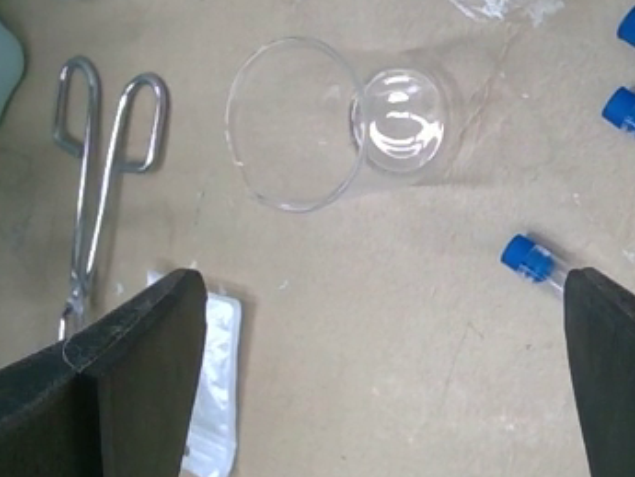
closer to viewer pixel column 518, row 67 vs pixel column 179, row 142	pixel column 518, row 67
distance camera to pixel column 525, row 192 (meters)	0.292
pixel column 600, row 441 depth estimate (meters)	0.122
